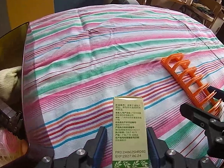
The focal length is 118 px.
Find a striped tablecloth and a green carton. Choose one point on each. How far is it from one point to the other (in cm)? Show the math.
Striped tablecloth: at (109, 50), depth ≈ 19.8 cm
Green carton: at (129, 133), depth ≈ 9.9 cm
Difference across the image ≈ 12.0 cm
Depth difference = 19.8 - 9.9 = 9.9 cm
Total distance = √(difference across the image² + depth difference²) = √(12.0² + 9.9²) = 15.6 cm
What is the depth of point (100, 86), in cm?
15.6
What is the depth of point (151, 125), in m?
0.14
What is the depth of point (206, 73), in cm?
21.3
